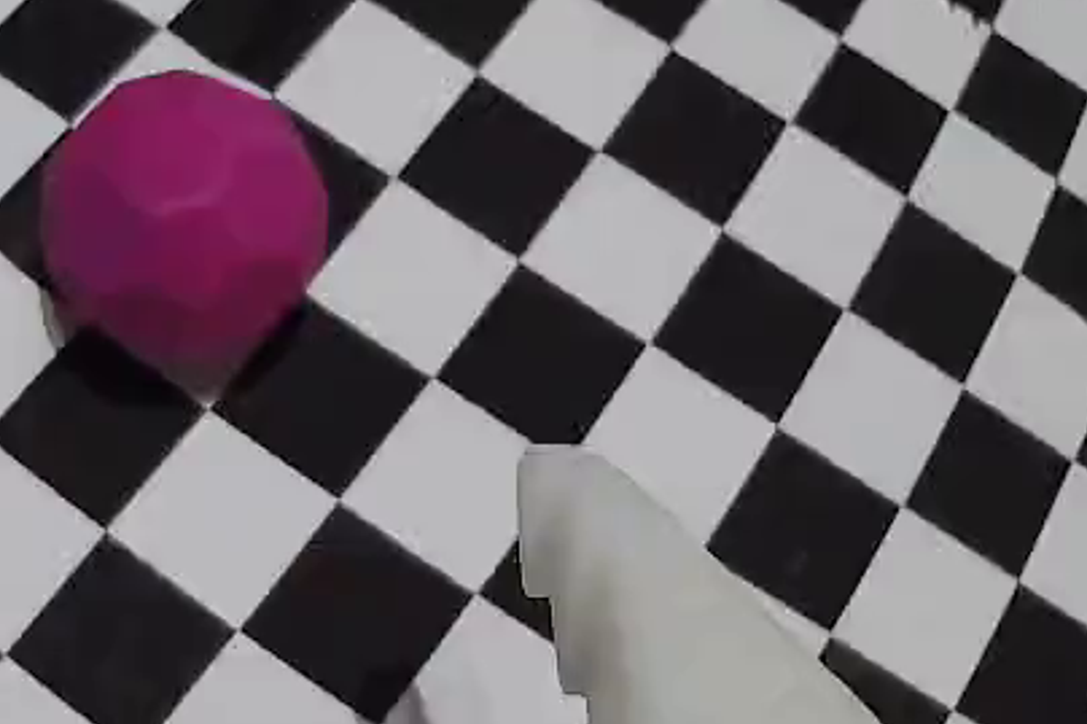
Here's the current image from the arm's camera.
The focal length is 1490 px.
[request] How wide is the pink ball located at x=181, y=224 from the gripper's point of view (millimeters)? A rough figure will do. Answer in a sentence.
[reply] From the image, the width of the pink ball located at x=181, y=224 is estimated at 34 mm.
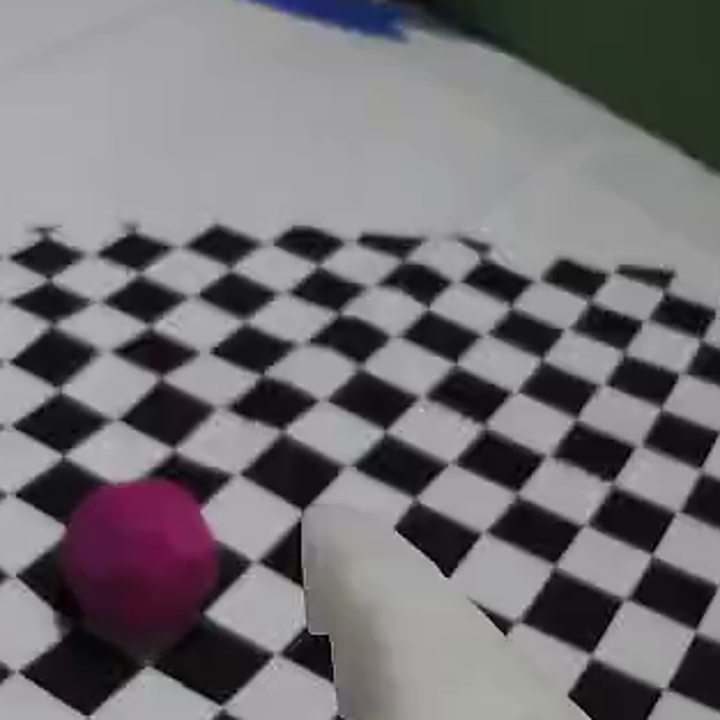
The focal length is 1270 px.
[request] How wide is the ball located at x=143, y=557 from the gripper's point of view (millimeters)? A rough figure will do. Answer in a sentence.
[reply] From the image, the width of the ball located at x=143, y=557 is estimated at 34 mm.
